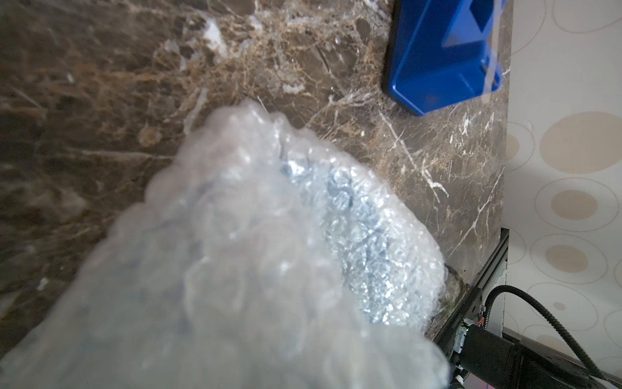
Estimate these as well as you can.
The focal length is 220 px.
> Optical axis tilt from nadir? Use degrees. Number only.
38
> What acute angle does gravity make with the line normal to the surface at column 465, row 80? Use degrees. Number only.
88
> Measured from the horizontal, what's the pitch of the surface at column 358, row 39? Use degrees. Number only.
0
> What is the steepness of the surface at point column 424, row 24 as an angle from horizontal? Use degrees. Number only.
82
